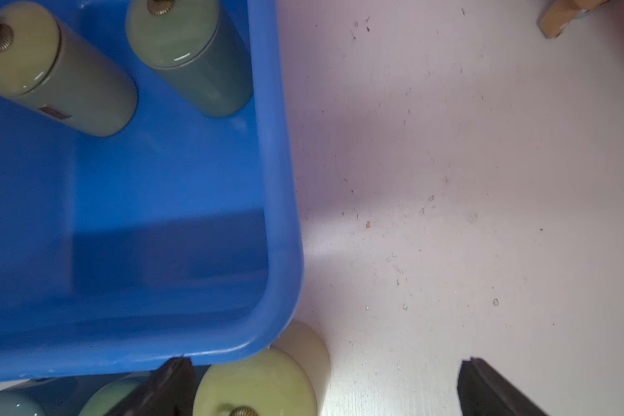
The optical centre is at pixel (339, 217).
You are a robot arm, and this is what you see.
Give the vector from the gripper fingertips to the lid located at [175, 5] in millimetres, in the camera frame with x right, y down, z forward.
(-121, -203, 119)

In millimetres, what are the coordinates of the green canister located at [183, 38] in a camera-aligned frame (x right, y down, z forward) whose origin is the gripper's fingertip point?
(-117, -181, 122)

